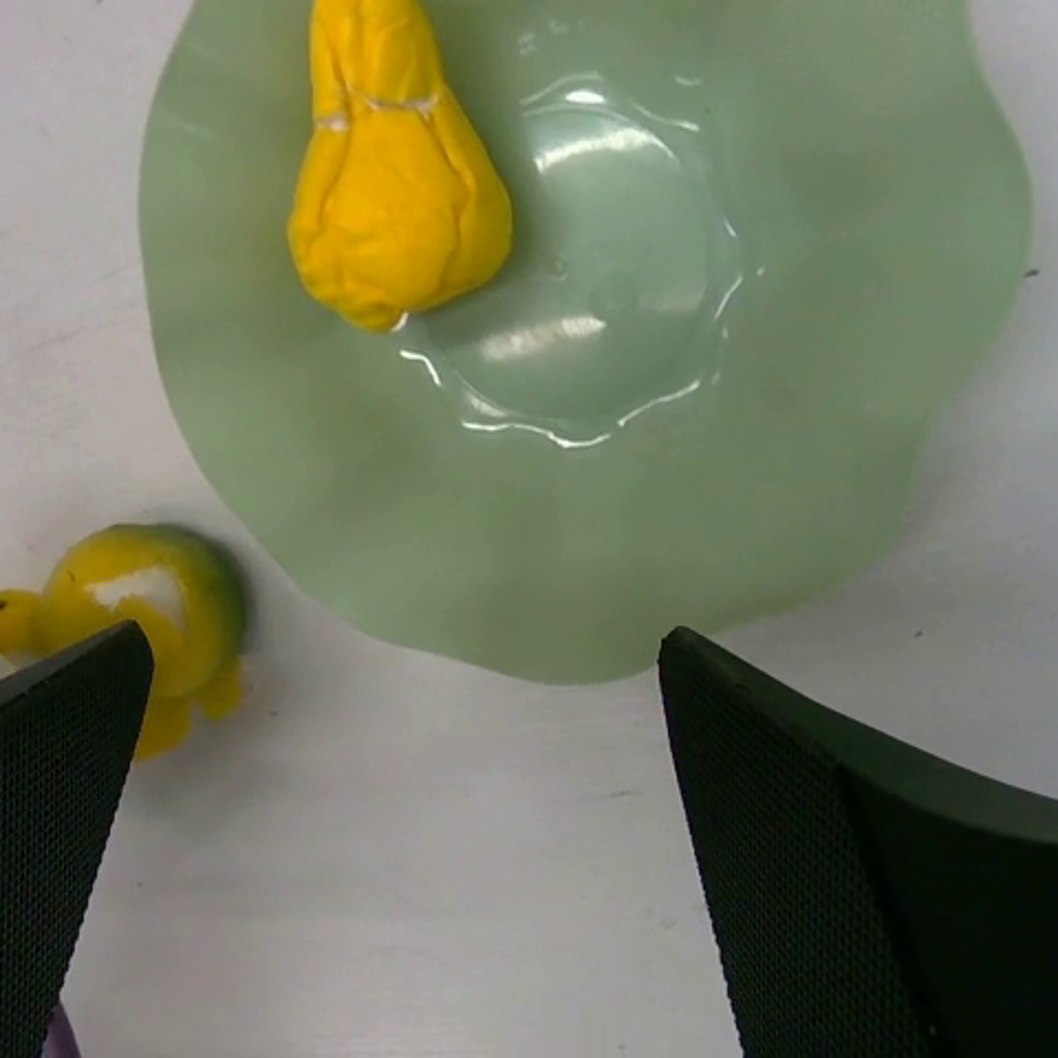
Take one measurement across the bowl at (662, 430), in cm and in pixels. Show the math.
Real size ≈ 22.3 cm
Edge pixels: (155, 341), (990, 341)
Apparent size = 990 − 155 = 835 px
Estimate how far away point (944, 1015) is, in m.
0.069
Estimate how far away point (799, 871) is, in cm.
9.2
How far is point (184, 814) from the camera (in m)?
0.407
